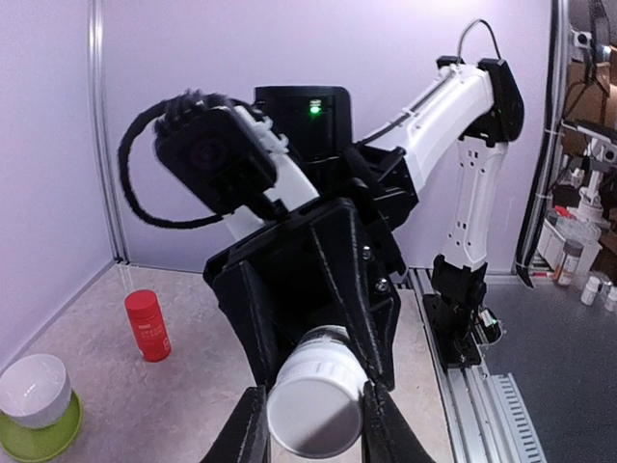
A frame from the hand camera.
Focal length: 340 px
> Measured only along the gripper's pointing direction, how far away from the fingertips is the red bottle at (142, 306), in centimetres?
Around 28.8 cm forward.
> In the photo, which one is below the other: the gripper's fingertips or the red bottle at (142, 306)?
The gripper's fingertips appear below the red bottle at (142, 306) in the photo.
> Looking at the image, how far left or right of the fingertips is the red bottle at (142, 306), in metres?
I'd say 0.239 m to the left.
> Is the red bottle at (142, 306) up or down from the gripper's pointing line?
Move down.
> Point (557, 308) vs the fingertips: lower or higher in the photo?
Point (557, 308) is higher in the photo.
